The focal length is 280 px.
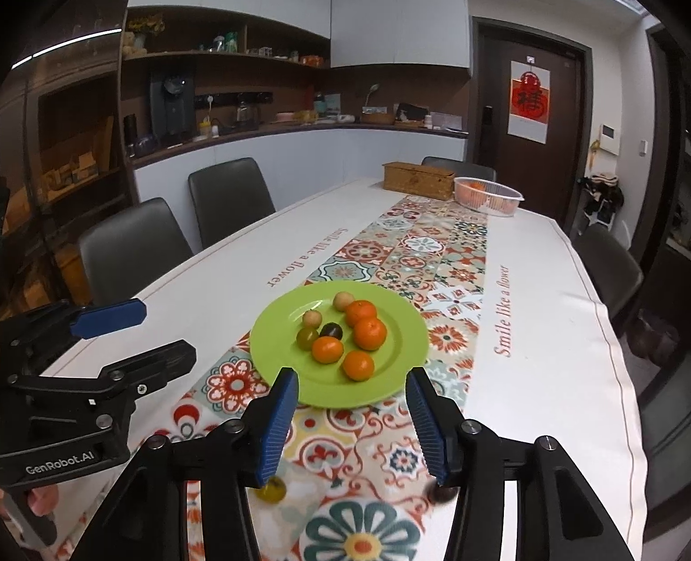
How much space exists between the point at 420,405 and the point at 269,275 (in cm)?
43.5

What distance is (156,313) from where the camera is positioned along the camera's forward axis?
1.312ft

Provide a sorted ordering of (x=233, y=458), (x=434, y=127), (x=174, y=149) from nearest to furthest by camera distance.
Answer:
(x=233, y=458) < (x=174, y=149) < (x=434, y=127)

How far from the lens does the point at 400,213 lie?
0.776 meters

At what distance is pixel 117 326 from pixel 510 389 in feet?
1.275

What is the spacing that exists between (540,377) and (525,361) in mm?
34

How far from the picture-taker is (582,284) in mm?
464

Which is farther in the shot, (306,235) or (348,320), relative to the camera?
(306,235)

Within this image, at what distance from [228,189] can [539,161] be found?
7.344 feet

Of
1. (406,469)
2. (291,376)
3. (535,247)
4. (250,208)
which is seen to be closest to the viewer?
(291,376)

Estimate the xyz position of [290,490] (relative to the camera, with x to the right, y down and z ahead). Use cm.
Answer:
(-5.0, 18.3, 18.6)

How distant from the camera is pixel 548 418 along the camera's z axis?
22.6 centimetres

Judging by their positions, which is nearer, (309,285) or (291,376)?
(291,376)

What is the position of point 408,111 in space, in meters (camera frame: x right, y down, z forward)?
(0.471, -1.313, 1.805)

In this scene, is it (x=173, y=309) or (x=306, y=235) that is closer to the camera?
(x=173, y=309)

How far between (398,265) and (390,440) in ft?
1.110

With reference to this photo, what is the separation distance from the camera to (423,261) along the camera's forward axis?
53.1 centimetres

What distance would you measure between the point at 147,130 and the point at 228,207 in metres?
0.708

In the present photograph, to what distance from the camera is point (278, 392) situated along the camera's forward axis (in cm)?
10.1

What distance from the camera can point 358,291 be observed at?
412mm

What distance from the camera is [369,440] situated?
0.232 m

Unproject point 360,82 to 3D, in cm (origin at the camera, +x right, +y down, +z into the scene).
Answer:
(11.1, -166.1, 187.2)

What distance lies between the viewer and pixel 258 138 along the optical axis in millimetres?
1224
